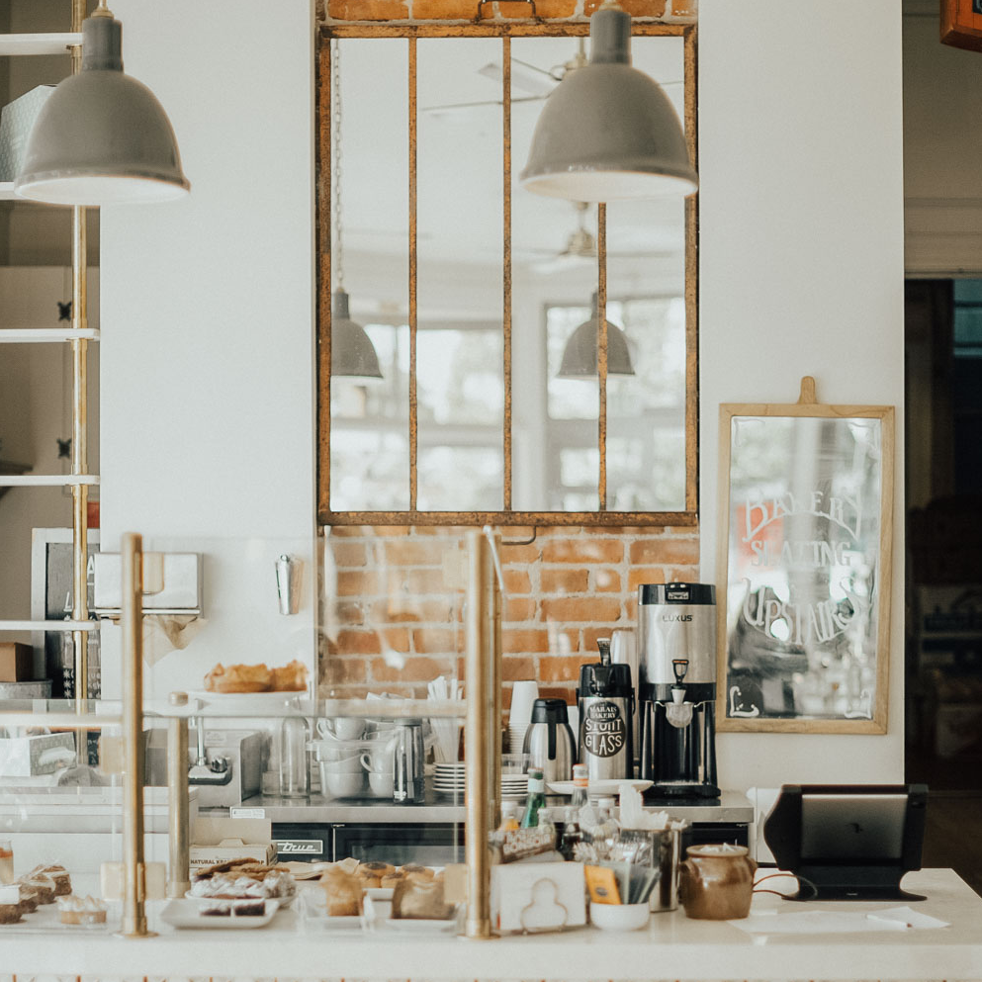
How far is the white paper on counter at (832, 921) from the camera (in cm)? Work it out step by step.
Edge pixels: (742, 929), (948, 920)
Real span ≈ 36.0 cm
Span in pixels = sqrt((948 - 742)^2 + (929 - 920)^2) = 206 px
Focal length ≈ 1510 px
Depth = focal length * real span / span in pixels = 1510 * 36.0 / 206 = 263.9 cm
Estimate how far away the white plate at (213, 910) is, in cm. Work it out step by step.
Edge pixels: (160, 912), (275, 914)
Real span ≈ 20.0 cm
Span in pixels = sqrt((275 - 160)^2 + (914 - 912)^2) = 115 px
Depth = focal length * real span / span in pixels = 1510 * 20.0 / 115 = 262.6 cm
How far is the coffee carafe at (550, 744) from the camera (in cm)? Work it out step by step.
Edge pixels: (550, 698), (550, 781)
Real span ≈ 22.1 cm
Span in pixels = 781 - 698 = 83 px
Depth = focal length * real span / span in pixels = 1510 * 22.1 / 83 = 402.1 cm
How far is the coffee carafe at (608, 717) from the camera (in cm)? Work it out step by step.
Edge pixels: (605, 639), (605, 778)
Real span ≈ 36.6 cm
Span in pixels = 778 - 639 = 139 px
Depth = focal length * real span / span in pixels = 1510 * 36.6 / 139 = 397.6 cm
